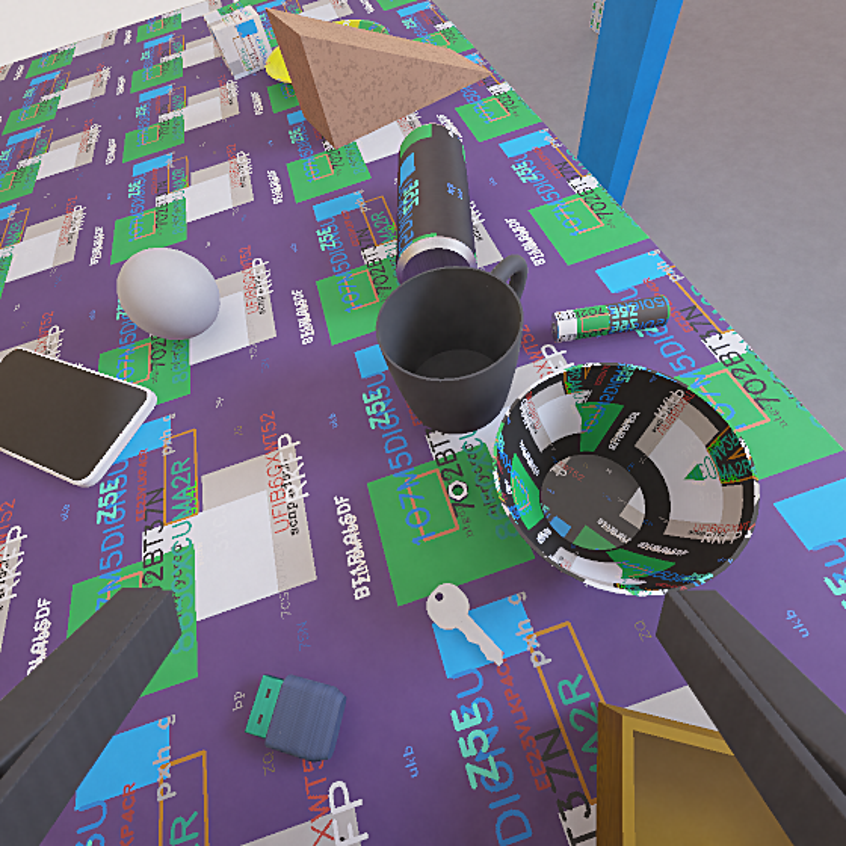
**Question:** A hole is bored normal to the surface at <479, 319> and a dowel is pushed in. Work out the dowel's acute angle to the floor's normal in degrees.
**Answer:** approximately 85°

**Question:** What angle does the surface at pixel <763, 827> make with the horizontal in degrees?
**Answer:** approximately 0°

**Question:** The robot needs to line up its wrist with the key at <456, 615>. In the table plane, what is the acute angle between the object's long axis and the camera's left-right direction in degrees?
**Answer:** approximately 46°

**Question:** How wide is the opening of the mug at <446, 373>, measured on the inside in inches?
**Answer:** approximately 2.7 in

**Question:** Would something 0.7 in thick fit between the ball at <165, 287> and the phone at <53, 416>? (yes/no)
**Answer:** yes

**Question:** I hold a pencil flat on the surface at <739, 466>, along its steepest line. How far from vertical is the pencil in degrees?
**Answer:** approximately 12°

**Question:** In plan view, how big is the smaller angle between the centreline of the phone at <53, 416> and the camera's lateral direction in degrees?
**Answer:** approximately 22°

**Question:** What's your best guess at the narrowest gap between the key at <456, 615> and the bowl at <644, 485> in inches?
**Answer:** approximately 1.8 in

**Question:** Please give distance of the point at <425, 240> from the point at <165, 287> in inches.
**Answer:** approximately 6.6 in

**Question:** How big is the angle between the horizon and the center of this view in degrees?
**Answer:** approximately 61°

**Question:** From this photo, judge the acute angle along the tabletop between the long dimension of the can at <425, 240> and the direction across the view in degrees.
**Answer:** approximately 89°

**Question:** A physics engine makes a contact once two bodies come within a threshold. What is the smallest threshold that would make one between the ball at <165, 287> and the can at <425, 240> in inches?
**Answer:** approximately 5.1 in

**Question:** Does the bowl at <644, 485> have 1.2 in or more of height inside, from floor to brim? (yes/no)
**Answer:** yes

